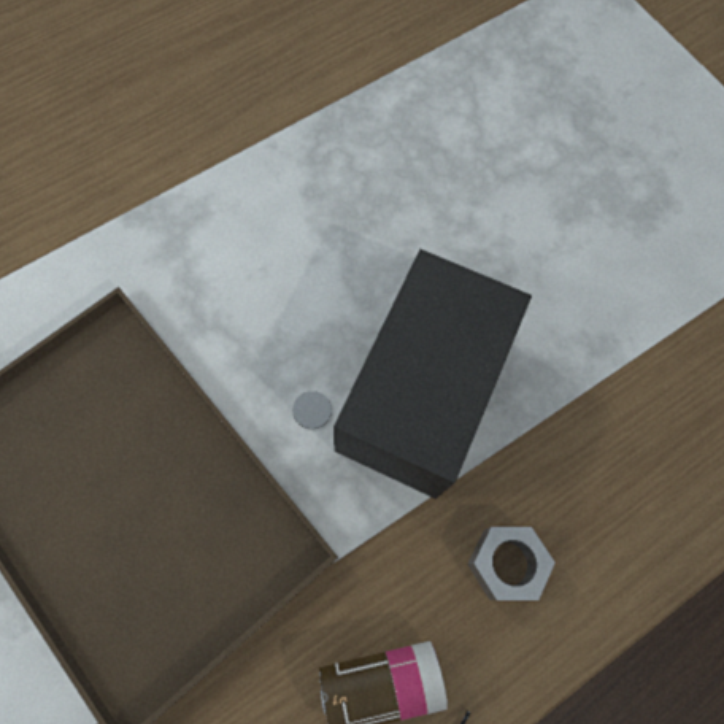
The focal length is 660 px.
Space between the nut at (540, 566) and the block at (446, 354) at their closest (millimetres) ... 32 mm
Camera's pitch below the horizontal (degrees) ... 71°
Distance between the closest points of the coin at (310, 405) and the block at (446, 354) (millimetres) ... 11 mm
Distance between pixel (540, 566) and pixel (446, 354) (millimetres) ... 128 mm
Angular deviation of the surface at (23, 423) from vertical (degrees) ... 90°
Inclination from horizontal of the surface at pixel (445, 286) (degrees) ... 0°
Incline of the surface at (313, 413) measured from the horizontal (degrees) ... 0°
